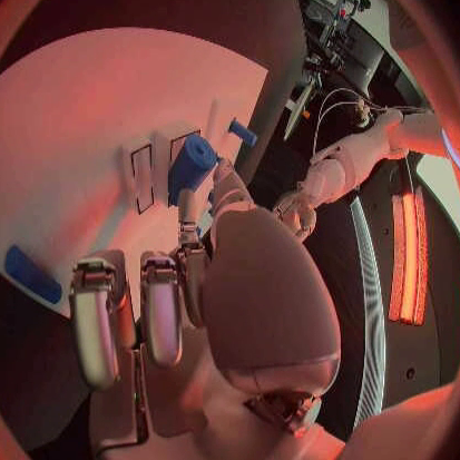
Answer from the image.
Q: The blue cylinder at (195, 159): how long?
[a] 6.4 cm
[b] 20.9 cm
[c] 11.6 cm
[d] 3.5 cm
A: a
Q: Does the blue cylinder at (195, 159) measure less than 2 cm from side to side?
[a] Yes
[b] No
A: b
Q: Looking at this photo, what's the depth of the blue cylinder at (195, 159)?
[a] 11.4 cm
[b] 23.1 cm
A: a
